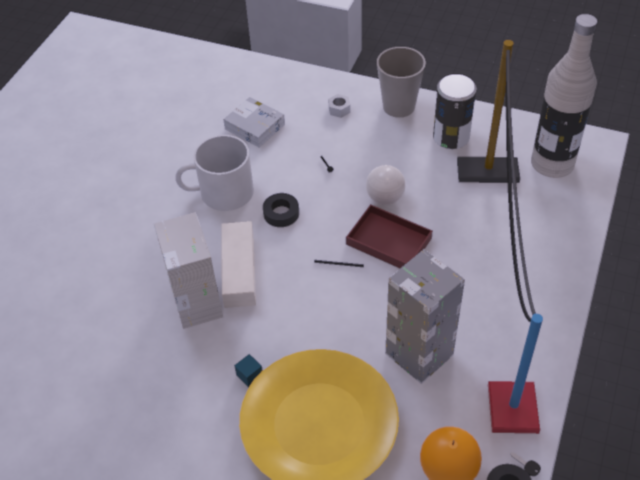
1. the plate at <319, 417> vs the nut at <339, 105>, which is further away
the nut
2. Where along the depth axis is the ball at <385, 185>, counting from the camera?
1.47 meters
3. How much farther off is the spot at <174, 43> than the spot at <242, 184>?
0.32 meters
